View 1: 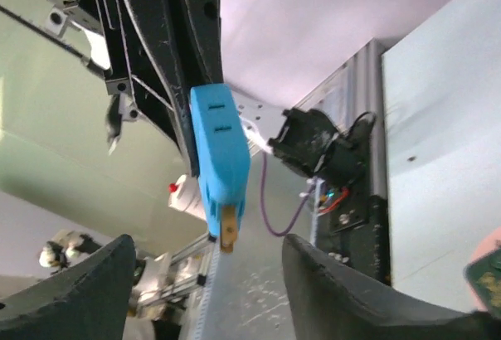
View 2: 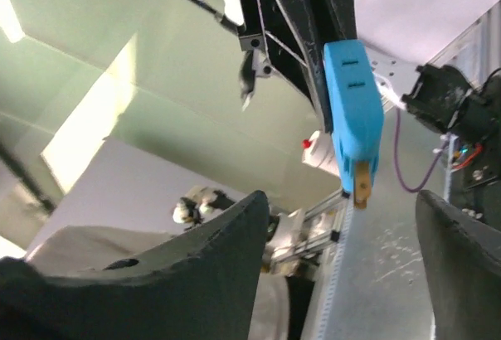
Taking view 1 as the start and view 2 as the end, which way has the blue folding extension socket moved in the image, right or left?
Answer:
Right.
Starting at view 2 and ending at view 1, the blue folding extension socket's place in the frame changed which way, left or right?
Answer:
Left.
